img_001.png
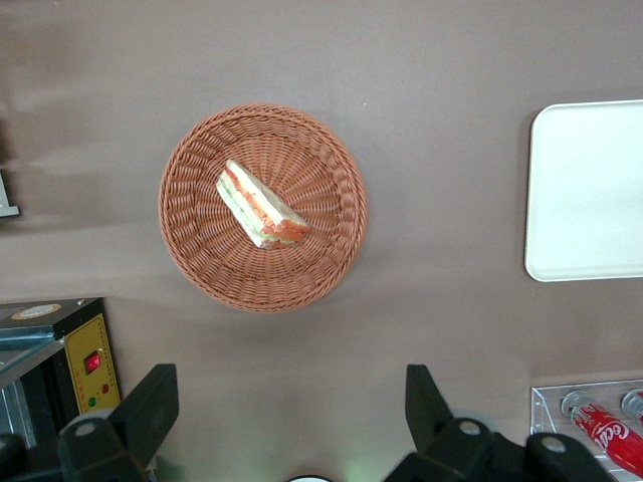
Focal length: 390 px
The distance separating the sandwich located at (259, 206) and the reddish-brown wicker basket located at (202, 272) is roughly 6.3 inches.
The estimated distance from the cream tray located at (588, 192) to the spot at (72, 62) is 30.9 inches.
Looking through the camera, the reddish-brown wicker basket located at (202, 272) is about 22.8 inches away.
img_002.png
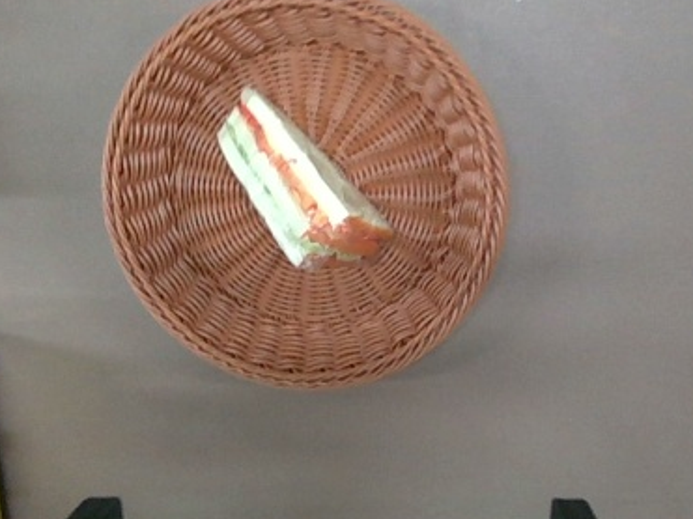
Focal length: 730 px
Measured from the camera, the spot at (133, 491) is 25.6 inches away.
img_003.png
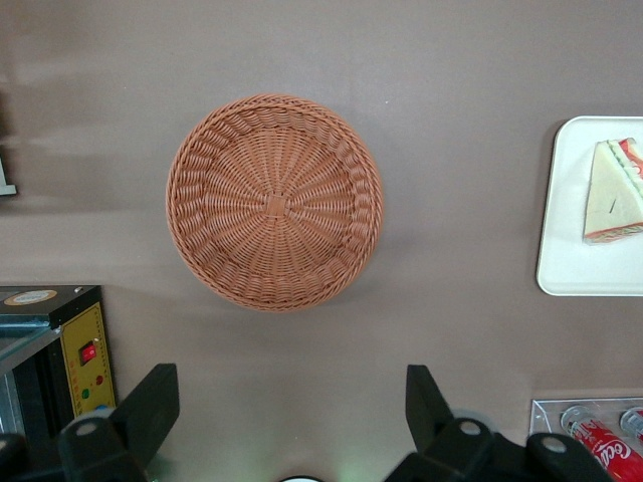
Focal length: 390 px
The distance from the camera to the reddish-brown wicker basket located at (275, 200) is 22.2 inches.
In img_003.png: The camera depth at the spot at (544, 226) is 22.8 inches.
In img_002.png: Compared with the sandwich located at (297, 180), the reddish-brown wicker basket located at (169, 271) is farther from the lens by 3.7 inches.
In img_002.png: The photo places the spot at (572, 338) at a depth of 23.1 inches.
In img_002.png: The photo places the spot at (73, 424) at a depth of 25.2 inches.
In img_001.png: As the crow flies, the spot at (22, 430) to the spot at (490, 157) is 29.5 inches.
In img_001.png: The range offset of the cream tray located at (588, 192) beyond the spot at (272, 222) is 4.2 inches.
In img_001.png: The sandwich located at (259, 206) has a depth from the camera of 19.4 inches.
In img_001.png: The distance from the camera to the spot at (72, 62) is 22.0 inches.
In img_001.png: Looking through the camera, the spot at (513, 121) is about 22.4 inches away.
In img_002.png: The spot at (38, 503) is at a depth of 26.0 inches.
